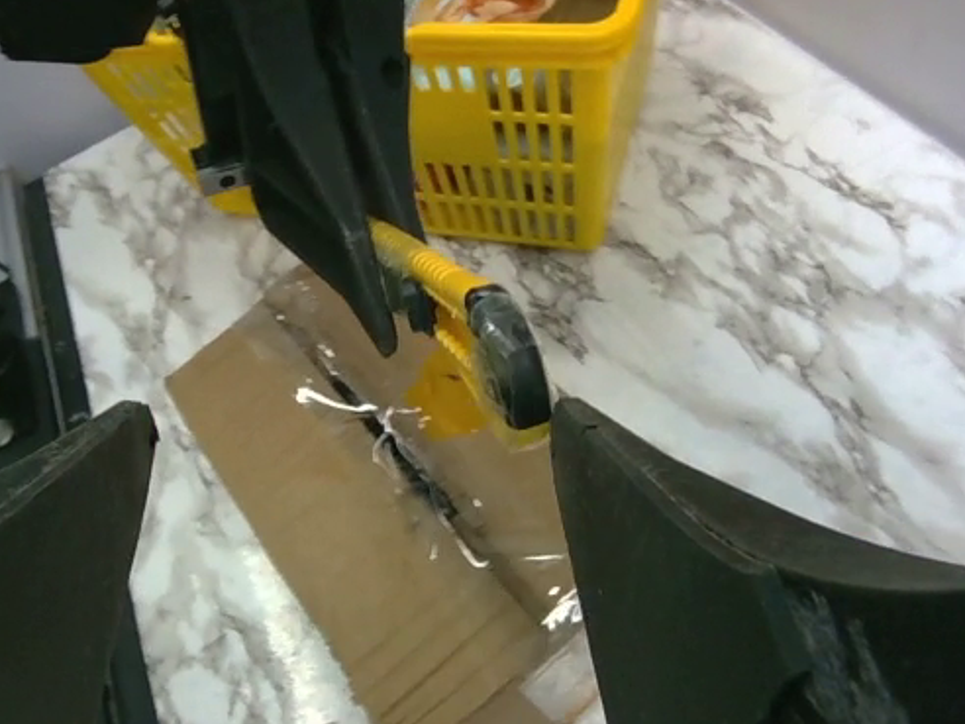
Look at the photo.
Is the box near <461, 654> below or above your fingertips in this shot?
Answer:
In the shot, the box near <461, 654> is below the fingertips.
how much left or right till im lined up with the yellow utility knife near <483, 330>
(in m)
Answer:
About 0.026 meters to the right.
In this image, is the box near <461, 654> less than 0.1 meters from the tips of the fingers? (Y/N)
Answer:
N
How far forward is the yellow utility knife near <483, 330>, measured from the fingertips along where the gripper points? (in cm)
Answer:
Around 1.2 centimeters forward.
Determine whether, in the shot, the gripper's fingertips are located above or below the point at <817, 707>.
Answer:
The gripper's fingertips appear above the point at <817, 707> in the shot.
